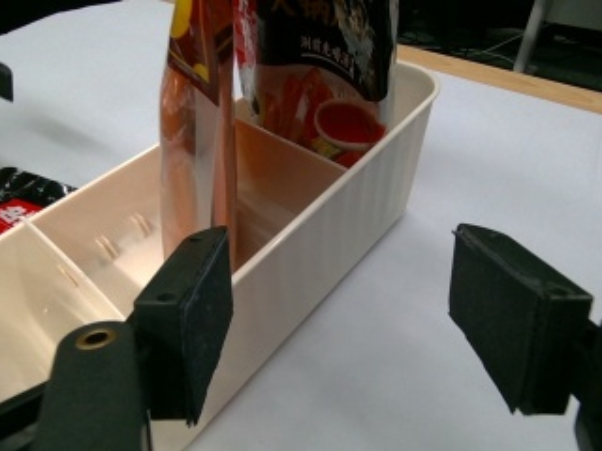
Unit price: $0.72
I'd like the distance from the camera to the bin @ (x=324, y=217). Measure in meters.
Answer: 0.169 m
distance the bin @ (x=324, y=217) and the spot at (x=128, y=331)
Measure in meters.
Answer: 0.111 m
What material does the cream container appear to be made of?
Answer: It appears to be made of plastic.
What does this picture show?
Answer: A gripper's two black jaws are open over a white table, beside a cream divided container holding colourful food-style packages.
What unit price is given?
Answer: $0.72
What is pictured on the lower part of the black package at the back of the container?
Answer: It has a picture of a bowl of something red.
